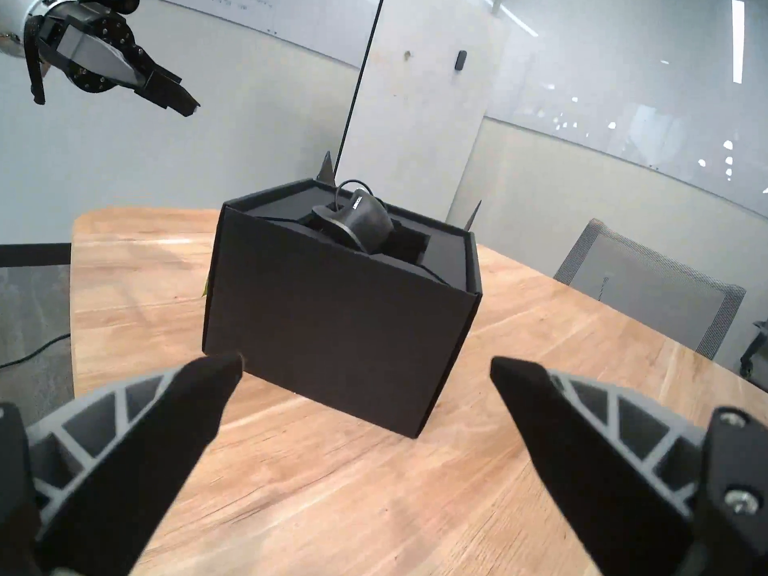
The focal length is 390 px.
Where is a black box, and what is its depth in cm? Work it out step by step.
Location: (358, 332)
Endpoints: (213, 250), (462, 343)
Size in the image = sqrt((462 - 213)^2 + (343 - 250)^2) = 266 px
True size ≈ 21.7 cm
Distance = focal length * true size / size in the image = 390 * 21.7 / 266 = 31.8 cm
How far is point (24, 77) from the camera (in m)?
1.272
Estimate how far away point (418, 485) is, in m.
0.300
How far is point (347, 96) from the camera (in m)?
2.314
